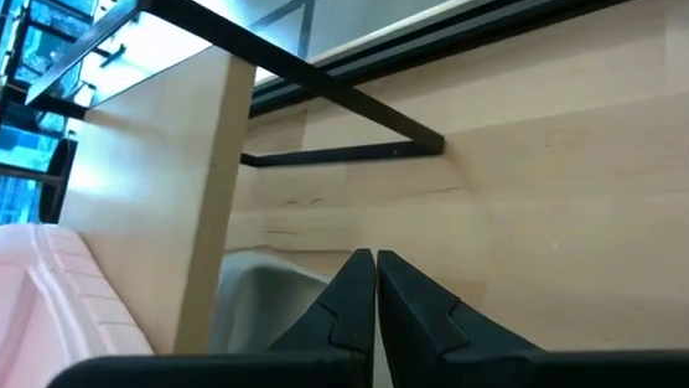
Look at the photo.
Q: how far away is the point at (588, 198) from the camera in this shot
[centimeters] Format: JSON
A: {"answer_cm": 19.0}
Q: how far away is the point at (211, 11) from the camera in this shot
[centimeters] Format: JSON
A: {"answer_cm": 13.6}
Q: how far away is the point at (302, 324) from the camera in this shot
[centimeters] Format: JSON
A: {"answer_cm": 6.6}
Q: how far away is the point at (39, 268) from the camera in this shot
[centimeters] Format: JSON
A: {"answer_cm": 16.8}
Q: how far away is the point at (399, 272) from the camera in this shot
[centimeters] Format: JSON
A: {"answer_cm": 9.0}
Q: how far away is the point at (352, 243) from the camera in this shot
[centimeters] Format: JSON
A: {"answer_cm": 28.4}
